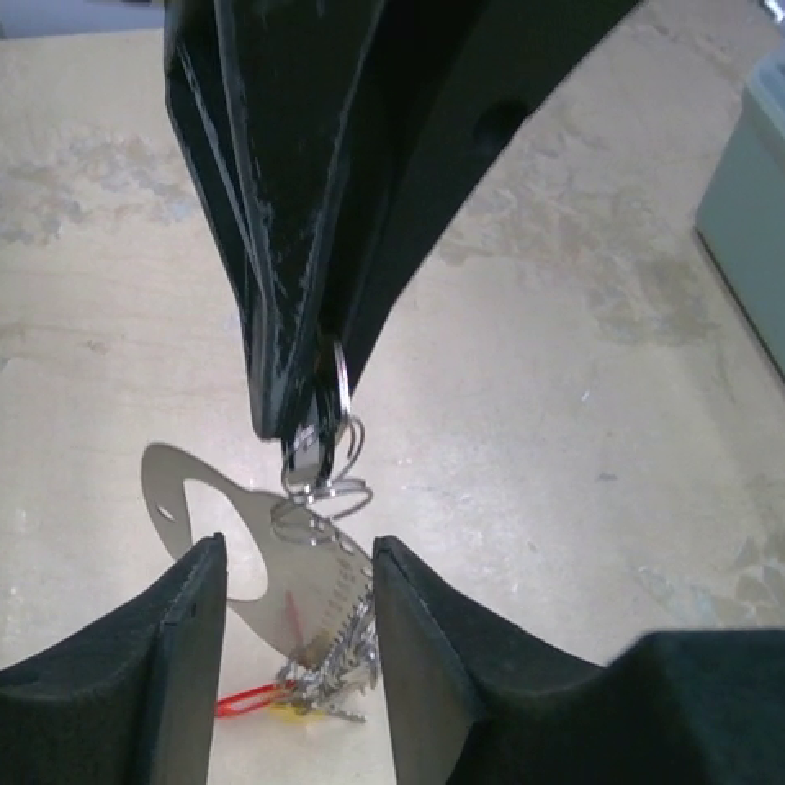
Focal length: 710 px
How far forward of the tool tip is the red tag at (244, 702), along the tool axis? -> The red tag at (244, 702): 4.0 cm.
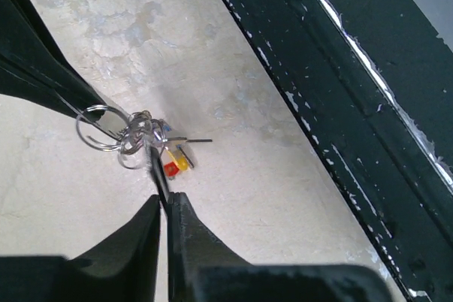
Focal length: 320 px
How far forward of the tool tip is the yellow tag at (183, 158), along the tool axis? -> The yellow tag at (183, 158): 10.5 cm.
